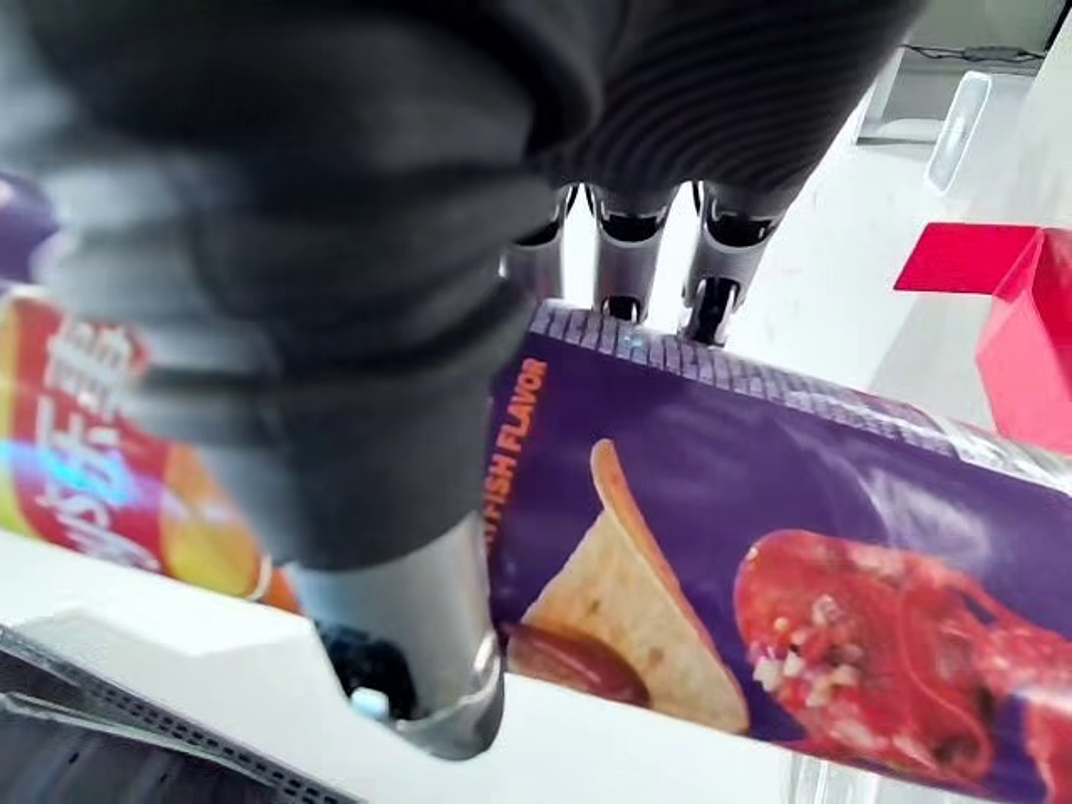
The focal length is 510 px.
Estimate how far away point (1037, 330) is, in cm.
27.9
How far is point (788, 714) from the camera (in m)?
0.094
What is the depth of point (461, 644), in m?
0.075
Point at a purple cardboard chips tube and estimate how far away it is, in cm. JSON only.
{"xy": [816, 568], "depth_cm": 9.2}
